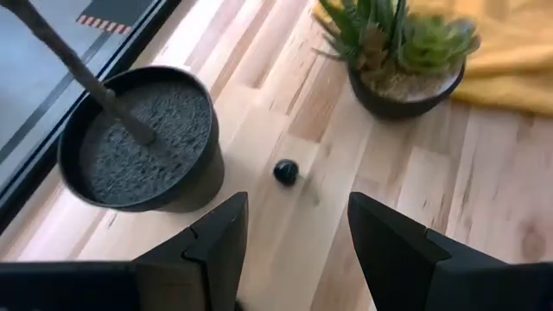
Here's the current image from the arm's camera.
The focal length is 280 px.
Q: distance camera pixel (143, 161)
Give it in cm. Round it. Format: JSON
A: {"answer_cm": 21}
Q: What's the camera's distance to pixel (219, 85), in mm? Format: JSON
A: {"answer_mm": 341}
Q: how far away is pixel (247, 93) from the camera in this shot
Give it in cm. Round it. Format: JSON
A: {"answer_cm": 33}
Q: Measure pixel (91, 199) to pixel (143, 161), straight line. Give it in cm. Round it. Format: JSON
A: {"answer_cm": 4}
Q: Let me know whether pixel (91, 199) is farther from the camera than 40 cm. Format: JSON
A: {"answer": false}
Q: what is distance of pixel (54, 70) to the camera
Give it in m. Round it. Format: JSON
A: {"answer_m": 1.59}
